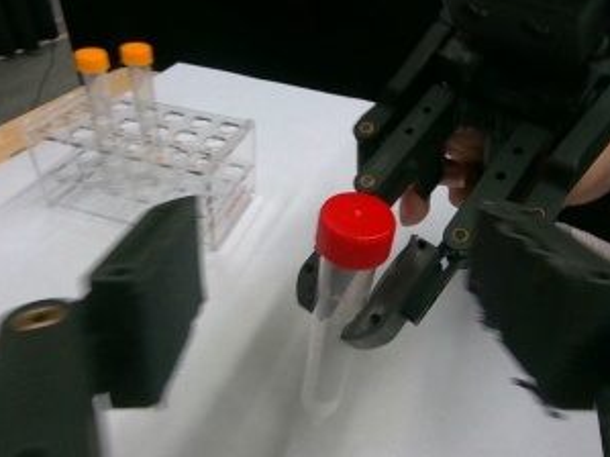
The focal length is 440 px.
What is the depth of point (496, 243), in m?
0.091
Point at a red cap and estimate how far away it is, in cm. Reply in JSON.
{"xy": [358, 217], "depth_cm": 12.3}
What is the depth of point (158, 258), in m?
0.075
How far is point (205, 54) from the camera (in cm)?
128.8
